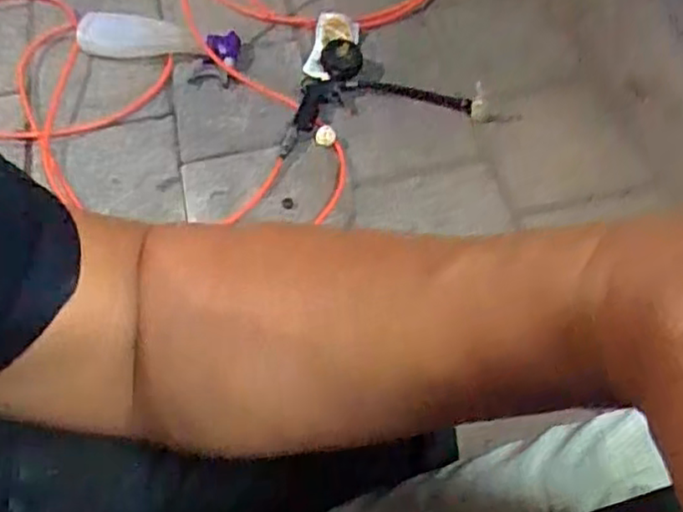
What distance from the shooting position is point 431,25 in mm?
1301

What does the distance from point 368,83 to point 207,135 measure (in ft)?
0.97

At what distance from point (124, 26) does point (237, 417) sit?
1.17m

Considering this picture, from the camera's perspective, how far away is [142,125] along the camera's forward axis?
117.4 cm

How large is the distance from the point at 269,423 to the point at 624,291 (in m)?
0.14

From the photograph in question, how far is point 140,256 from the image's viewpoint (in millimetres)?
259

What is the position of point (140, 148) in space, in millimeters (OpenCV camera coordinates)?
(-359, -191, 1197)

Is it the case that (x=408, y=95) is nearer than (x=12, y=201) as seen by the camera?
No

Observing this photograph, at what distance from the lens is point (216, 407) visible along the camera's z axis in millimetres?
242

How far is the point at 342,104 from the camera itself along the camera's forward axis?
1147 millimetres

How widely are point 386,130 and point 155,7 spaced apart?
2.163 feet

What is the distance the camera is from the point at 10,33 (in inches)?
50.71

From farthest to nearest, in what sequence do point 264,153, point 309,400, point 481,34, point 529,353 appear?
point 481,34 > point 264,153 > point 309,400 > point 529,353

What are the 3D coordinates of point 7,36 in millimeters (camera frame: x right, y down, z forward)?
(-630, -414, 1289)

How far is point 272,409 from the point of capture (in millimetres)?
234

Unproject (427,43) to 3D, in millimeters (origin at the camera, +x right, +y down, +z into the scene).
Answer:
(161, -395, 1245)

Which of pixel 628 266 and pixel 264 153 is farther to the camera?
pixel 264 153

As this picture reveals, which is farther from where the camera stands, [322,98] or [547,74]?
[547,74]

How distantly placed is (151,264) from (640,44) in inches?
50.72

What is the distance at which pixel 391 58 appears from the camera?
118.9 centimetres

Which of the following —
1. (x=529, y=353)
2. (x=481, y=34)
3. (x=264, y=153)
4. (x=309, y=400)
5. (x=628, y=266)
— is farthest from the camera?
(x=481, y=34)

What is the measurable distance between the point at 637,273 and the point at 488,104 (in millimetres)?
1016

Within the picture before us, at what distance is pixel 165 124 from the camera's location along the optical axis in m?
1.18
